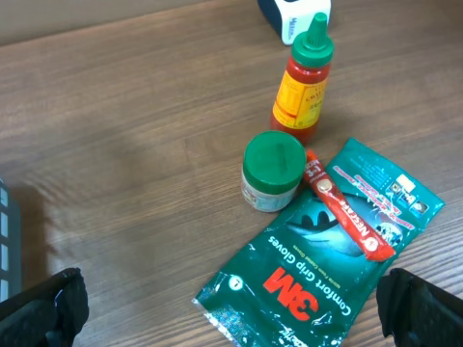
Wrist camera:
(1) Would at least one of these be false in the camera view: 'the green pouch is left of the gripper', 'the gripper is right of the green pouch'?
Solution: yes
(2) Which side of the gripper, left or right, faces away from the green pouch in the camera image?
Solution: left
